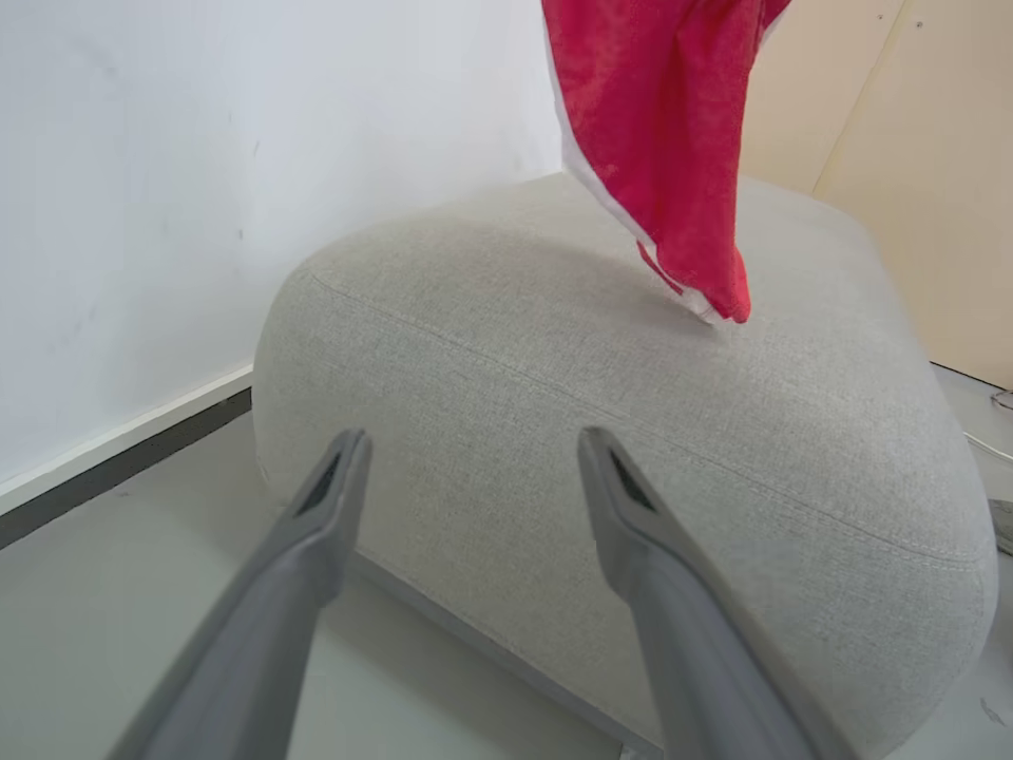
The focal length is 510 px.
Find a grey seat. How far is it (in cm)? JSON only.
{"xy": [630, 421], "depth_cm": 31.5}
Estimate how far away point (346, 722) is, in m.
0.440
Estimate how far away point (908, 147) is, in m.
1.079
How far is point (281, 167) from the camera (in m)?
0.609
